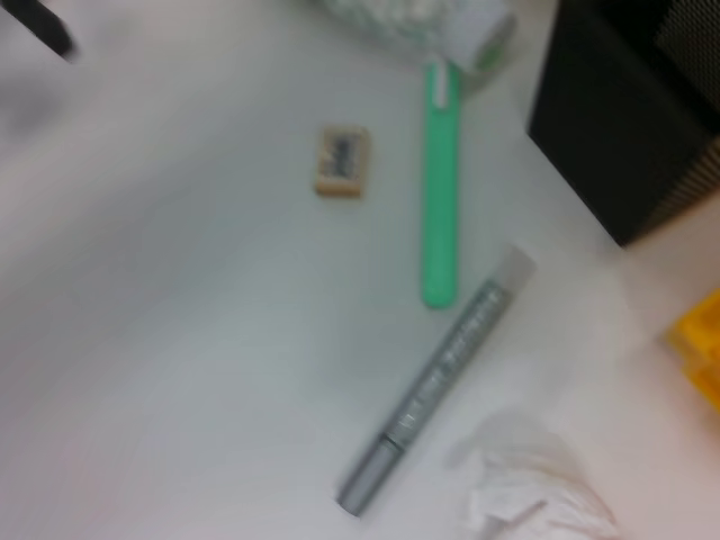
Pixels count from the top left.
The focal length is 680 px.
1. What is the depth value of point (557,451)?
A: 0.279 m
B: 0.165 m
A
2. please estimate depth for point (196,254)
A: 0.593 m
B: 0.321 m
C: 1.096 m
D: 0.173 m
B
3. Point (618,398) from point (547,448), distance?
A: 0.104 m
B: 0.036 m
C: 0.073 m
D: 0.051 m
B
